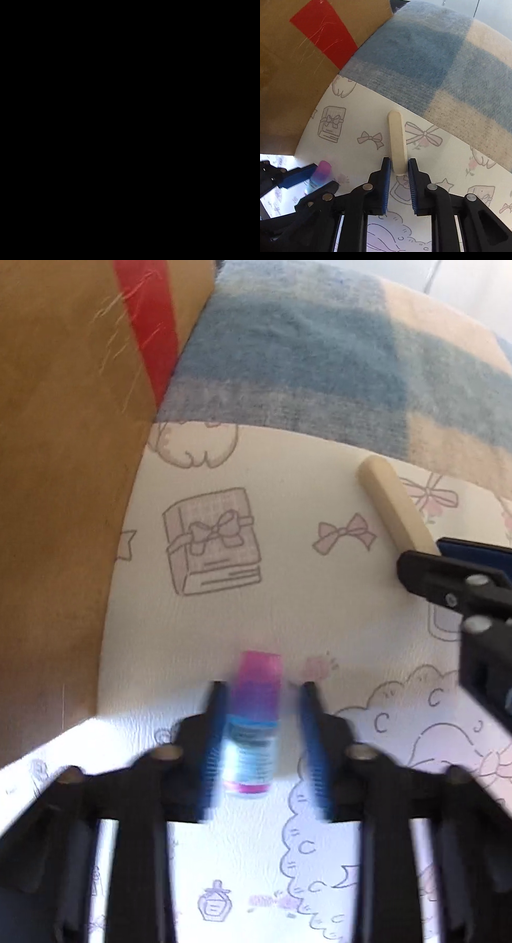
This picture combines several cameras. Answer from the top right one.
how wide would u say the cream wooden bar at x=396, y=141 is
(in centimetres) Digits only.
1.7
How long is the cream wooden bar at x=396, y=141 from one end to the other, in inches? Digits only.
2.6
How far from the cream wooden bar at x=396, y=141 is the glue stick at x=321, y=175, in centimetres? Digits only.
9.6
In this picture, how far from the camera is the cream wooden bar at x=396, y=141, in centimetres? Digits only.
12.5
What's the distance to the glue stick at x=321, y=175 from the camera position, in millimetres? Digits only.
125
